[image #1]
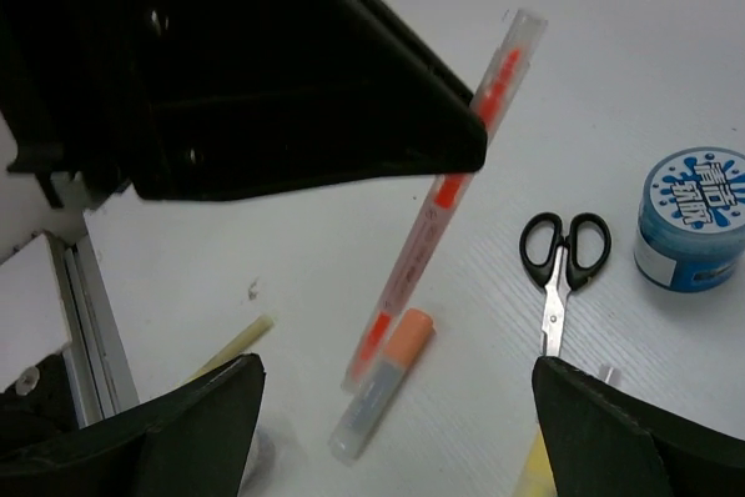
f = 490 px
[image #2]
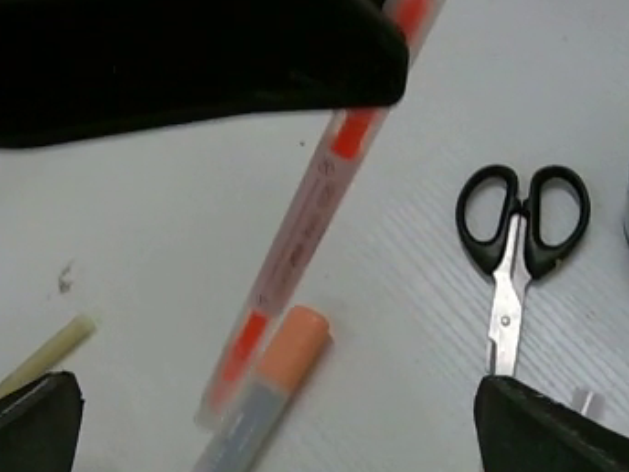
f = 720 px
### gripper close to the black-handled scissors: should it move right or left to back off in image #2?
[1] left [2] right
1

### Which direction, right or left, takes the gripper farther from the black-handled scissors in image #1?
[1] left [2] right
1

